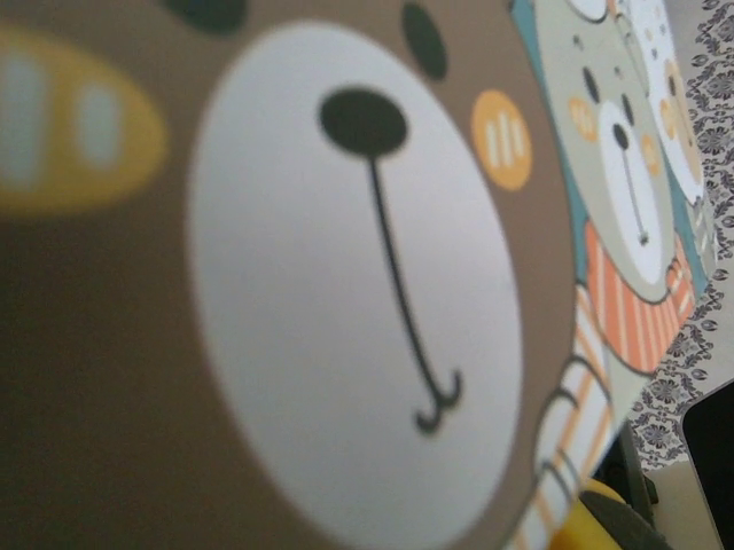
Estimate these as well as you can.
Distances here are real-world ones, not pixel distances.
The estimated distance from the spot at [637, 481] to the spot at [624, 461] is 0.6 cm.
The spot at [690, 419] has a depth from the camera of 11.8 cm.
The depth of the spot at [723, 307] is 50.8 cm.
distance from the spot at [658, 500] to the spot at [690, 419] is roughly 3.5 cm
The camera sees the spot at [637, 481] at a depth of 13.4 cm.
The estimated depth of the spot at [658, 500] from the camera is 13.6 cm.
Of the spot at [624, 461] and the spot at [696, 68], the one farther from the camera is the spot at [696, 68].
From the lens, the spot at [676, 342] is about 54.0 cm away.
